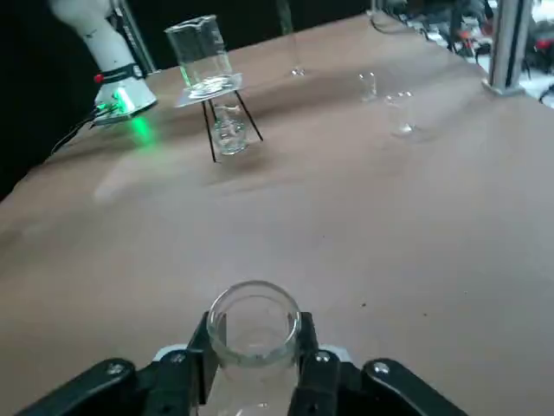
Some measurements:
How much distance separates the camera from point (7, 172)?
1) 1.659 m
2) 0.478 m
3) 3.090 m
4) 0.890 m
4)
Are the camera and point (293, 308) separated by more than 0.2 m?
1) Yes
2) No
2)
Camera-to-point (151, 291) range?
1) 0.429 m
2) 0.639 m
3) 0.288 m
1)
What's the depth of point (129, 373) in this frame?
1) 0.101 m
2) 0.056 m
1)
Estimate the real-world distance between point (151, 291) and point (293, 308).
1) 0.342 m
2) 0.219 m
1)
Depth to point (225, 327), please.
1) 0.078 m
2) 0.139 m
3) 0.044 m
2)
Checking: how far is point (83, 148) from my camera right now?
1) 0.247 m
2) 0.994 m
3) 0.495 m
2)
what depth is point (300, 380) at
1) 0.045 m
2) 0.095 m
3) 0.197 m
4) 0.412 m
2)
